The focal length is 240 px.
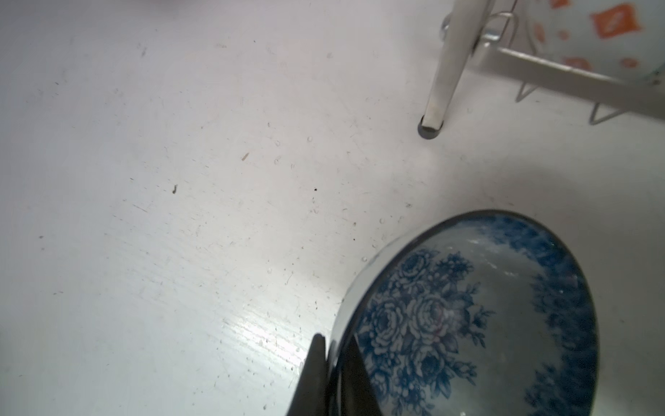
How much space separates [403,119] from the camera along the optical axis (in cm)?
18.5

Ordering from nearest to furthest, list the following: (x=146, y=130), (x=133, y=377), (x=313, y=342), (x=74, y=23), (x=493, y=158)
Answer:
(x=313, y=342) → (x=493, y=158) → (x=133, y=377) → (x=146, y=130) → (x=74, y=23)

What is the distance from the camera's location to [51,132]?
246 mm

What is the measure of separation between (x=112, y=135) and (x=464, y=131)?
31.0 cm

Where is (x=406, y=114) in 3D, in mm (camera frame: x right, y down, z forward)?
(57, -67, 185)

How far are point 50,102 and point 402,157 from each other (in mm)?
358

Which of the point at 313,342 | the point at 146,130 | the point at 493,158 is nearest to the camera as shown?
the point at 313,342

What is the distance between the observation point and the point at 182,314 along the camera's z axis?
0.195 m

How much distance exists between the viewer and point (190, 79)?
22.5 cm

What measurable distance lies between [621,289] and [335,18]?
270 millimetres

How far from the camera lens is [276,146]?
0.200 meters

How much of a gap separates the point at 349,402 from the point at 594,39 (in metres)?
0.137

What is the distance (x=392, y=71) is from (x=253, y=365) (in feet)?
0.771

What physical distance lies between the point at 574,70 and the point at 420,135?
0.301 ft

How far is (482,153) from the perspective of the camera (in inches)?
6.75

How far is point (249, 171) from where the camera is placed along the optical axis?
201 millimetres

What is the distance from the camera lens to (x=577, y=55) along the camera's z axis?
9.2cm

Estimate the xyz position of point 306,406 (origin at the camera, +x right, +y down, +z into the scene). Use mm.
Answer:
(-7, 47, 62)

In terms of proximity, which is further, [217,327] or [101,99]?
[101,99]

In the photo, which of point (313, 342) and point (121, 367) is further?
point (121, 367)

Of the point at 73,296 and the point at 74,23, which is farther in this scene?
the point at 74,23

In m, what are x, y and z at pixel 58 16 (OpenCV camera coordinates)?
(-0.303, -0.198, 0.269)

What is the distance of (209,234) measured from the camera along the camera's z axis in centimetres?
20.0
